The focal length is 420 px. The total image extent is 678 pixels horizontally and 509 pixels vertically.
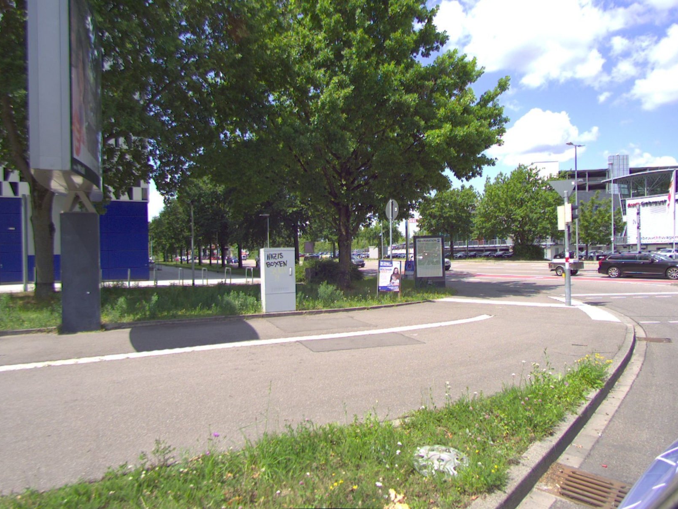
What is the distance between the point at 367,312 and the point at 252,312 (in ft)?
8.87

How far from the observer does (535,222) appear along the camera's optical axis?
56.9m

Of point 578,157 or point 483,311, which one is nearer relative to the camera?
point 483,311

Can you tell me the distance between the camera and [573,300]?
47.2ft

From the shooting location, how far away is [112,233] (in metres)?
25.2

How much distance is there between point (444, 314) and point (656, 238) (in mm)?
63460

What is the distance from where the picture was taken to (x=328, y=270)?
24.2 m

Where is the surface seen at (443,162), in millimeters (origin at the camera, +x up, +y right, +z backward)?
(3335, 3969, -15947)

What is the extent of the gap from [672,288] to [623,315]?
29.4ft

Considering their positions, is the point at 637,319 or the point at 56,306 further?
the point at 637,319

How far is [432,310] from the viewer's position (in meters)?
10.6

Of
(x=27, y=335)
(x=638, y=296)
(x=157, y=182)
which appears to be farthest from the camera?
(x=638, y=296)

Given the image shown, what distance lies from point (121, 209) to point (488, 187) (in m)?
44.5

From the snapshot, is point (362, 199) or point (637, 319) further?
point (362, 199)

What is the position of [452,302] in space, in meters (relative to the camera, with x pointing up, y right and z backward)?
(-1.39, 3.43, -12.78)

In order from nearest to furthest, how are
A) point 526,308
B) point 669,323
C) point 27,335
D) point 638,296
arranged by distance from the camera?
point 27,335
point 669,323
point 526,308
point 638,296

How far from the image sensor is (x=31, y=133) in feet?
18.0

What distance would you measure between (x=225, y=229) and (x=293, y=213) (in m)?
20.1

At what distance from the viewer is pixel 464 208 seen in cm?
6668

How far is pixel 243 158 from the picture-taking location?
47.5ft

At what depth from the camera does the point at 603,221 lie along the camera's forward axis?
49036mm

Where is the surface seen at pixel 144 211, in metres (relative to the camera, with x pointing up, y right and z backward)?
(2.56, -12.21, -26.11)

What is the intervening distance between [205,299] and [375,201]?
862cm
